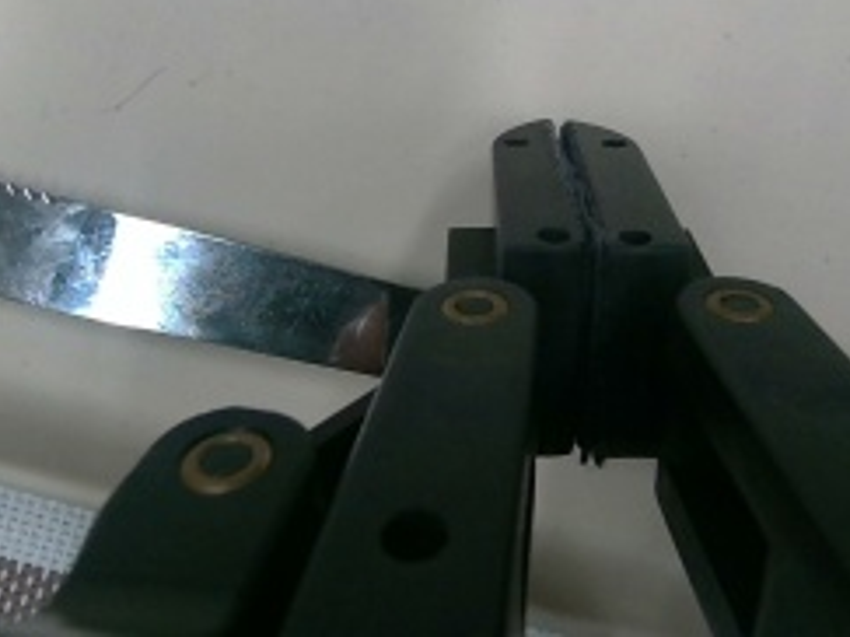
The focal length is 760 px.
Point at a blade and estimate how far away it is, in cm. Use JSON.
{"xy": [29, 246], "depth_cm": 10.4}
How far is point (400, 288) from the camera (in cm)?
10.7
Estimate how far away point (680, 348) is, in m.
0.073
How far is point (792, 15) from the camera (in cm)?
11.2
